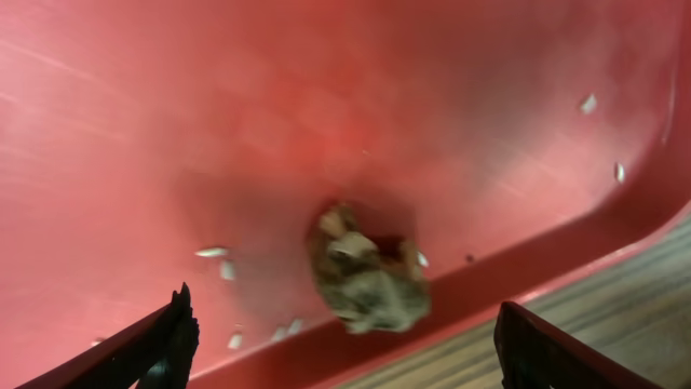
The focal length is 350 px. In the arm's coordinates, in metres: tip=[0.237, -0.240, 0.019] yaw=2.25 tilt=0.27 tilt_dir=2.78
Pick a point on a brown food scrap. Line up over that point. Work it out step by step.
Brown food scrap: pixel (367, 275)
Where the gripper would land: (335, 300)
Gap right in the image ≈ 0.009 m
Gap up in the image ≈ 0.008 m
Image right, in the arm's axes = (cos(yaw), sin(yaw)) = (cos(2.25), sin(2.25)) = (-0.628, 0.778)
Image up, in the arm's axes = (-sin(yaw), cos(yaw)) = (-0.778, -0.628)
Move = gap right × image right + gap up × image up = 0.009 × (-0.628, 0.778) + 0.008 × (-0.778, -0.628) = (-0.012, 0.002) m
New position = tip + move = (0.237, -0.240) + (-0.012, 0.002) = (0.225, -0.238) m
Length of the move = √((-0.012)² + 0.002²) = 0.012 m
Lined up before moving (within 0.02 m)? 0.012 < 0.02, so yes
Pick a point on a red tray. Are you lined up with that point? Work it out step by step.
Red tray: pixel (216, 119)
Where the gripper would land: (335, 300)
Gap right in the image ≈ -0.030 m
Gap up in the image ≈ 0.050 m
Image right, in the arm's axes = (cos(yaw), sin(yaw)) = (cos(2.25), sin(2.25)) = (-0.628, 0.778)
Image up, in the arm's axes = (-sin(yaw), cos(yaw)) = (-0.778, -0.628)
Move = gap right × image right + gap up × image up = -0.030 × (-0.628, 0.778) + 0.050 × (-0.778, -0.628) = (-0.020, -0.055) m
New position = tip + move = (0.237, -0.240) + (-0.020, -0.055) = (0.217, -0.295) m
Length of the move = √((-0.020)² + (-0.055)²) = 0.059 m
Lined up (within 0.02 m)? 0.059 ≥ 0.02, so no
